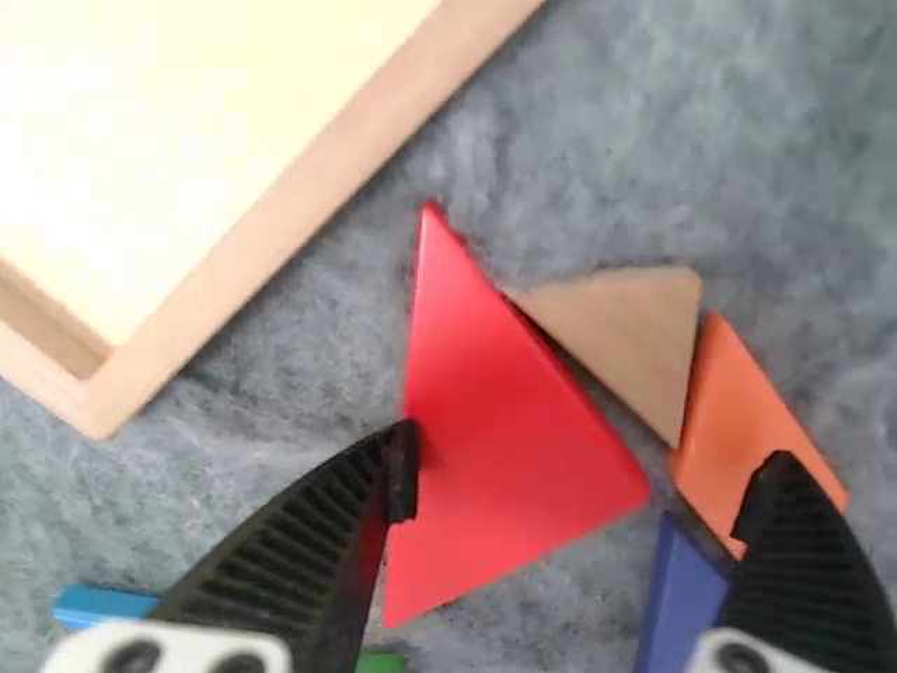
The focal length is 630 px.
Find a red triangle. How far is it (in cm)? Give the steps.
Location: (524, 468)
Edge pixels: (406, 415), (617, 436)
Span in the image = √((617 − 406)² + (436 − 415)²) = 212 px
Actual span ≈ 3.9 cm
Depth = focal length × actual span ÷ span in the image = 630 × 3.9 ÷ 212 = 11.6 cm
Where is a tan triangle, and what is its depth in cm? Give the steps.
Location: (627, 321)
Edge pixels: (590, 369), (684, 266)
Span in the image = √((684 − 590)² + (369 − 266)²) = 139 px
Actual span ≈ 2.4 cm
Depth = focal length × actual span ÷ span in the image = 630 × 2.4 ÷ 139 = 10.9 cm
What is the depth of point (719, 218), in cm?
10.9
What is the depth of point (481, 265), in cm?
11.3
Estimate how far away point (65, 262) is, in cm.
11.4
